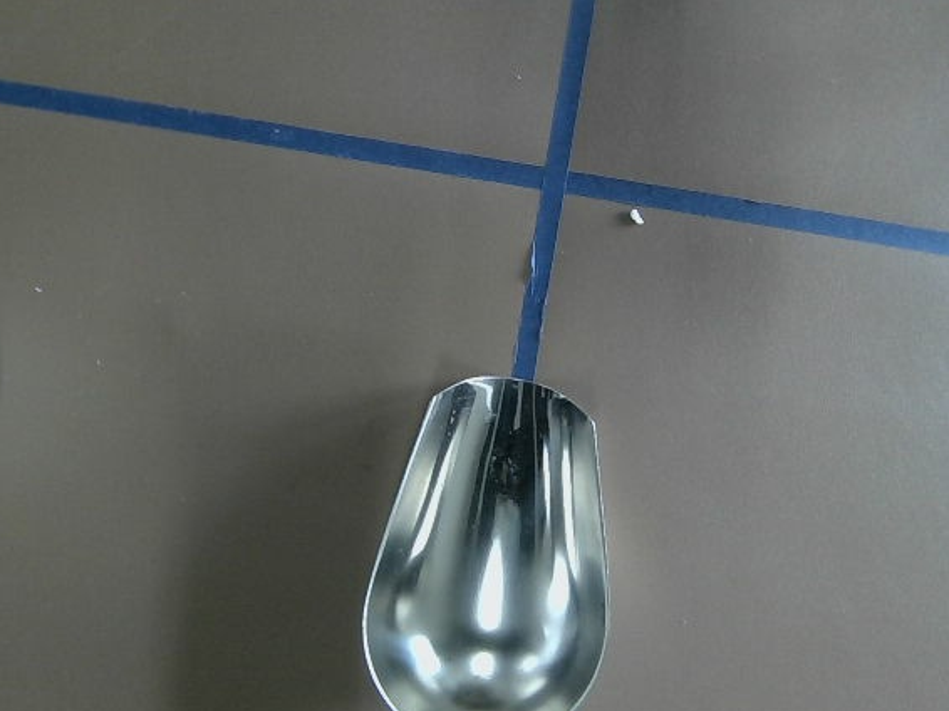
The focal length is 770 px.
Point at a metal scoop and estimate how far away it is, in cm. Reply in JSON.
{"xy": [485, 604], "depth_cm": 32.2}
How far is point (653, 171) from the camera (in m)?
0.345
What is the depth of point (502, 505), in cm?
32.7
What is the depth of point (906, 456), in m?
0.352
